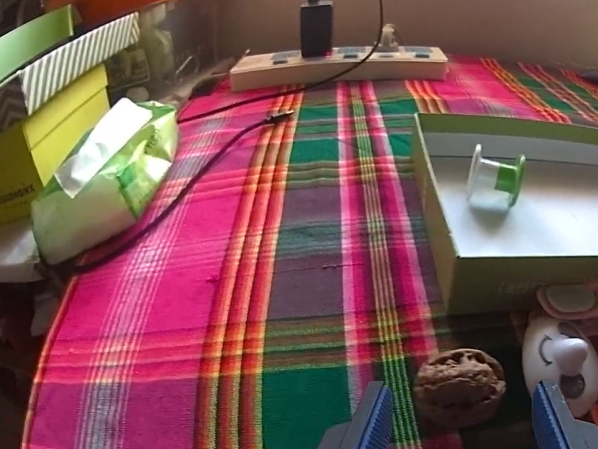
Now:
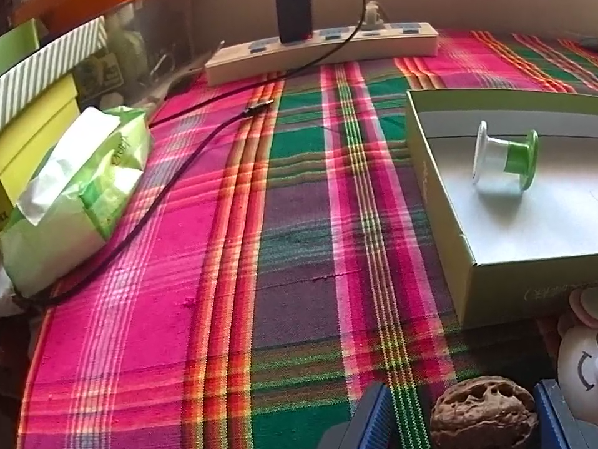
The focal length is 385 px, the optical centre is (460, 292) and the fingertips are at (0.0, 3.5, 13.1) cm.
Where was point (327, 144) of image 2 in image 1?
[341, 154]
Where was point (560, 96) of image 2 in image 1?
[554, 125]
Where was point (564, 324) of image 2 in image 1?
[533, 315]
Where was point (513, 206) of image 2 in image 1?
[500, 219]
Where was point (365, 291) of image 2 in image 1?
[367, 279]
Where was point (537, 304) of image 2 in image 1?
[511, 298]
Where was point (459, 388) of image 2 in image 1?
[440, 354]
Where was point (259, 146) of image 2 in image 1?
[280, 151]
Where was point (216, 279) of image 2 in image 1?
[238, 261]
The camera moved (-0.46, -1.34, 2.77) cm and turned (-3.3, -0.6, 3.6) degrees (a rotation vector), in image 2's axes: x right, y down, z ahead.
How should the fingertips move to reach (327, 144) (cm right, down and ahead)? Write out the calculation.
Match in image 1: (341, 154)
Lens distortion: too large to triangulate
Estimated depth ≈ 22.2 cm
Right of the camera ≈ -8.5 cm
Down from the camera ≈ -9.4 cm
Offset = (right, down, depth) - fingertips = (-8.5, -9.4, 22.2) - (0.0, 3.5, 13.1) = (-8.5, -12.9, 9.1) cm
If I closed now, would that point be between the fingertips? no
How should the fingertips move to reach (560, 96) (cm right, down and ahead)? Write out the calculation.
Match in image 1: (554, 125)
Lens distortion: too large to triangulate
Estimated depth ≈ 22.7 cm
Right of the camera ≈ 6.7 cm
Down from the camera ≈ -13.0 cm
Offset = (right, down, depth) - fingertips = (6.7, -13.0, 22.7) - (0.0, 3.5, 13.1) = (6.7, -16.5, 9.6) cm
If I closed now, would that point be between the fingertips? no
